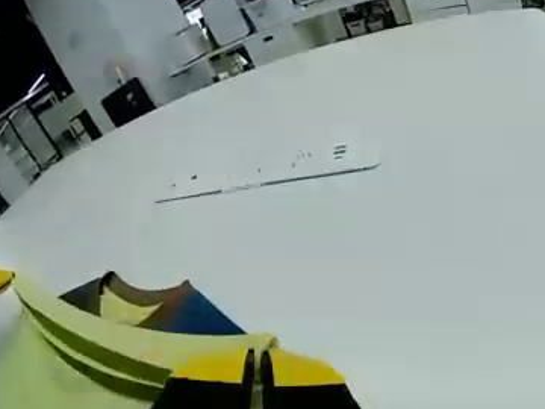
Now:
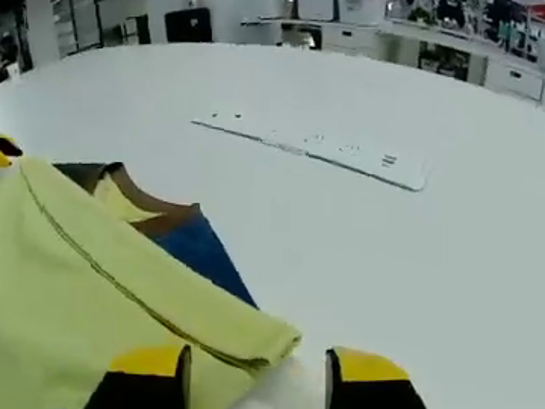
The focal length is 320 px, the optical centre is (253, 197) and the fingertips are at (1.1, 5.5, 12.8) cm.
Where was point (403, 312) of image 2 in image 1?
[408, 289]
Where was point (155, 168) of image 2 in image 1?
[142, 263]
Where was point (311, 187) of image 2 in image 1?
[278, 213]
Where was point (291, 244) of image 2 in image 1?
[282, 278]
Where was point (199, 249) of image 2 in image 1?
[204, 321]
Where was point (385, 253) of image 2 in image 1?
[369, 243]
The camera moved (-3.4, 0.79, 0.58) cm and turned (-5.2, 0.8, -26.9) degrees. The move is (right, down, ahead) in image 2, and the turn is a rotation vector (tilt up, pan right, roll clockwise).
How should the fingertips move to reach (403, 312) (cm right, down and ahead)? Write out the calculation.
Same point in image 1: (408, 289)
Lens distortion: too large to triangulate
Depth ≈ 16.1 cm
Right of the camera ≈ 8.6 cm
Down from the camera ≈ 6.6 cm
Offset = (right, down, depth) - fingertips = (8.6, 6.6, 16.1) - (1.1, 5.5, 12.8) = (7.5, 1.1, 3.3) cm
Between the fingers? no
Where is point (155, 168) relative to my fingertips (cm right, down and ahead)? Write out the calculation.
Same point in image 1: (142, 263)
Lens distortion: too large to triangulate
Depth ≈ 30.4 cm
Right of the camera ≈ -9.7 cm
Down from the camera ≈ -2.8 cm
Offset = (right, down, depth) - fingertips = (-9.7, -2.8, 30.4) - (1.1, 5.5, 12.8) = (-10.8, -8.3, 17.6) cm
Between the fingers? no
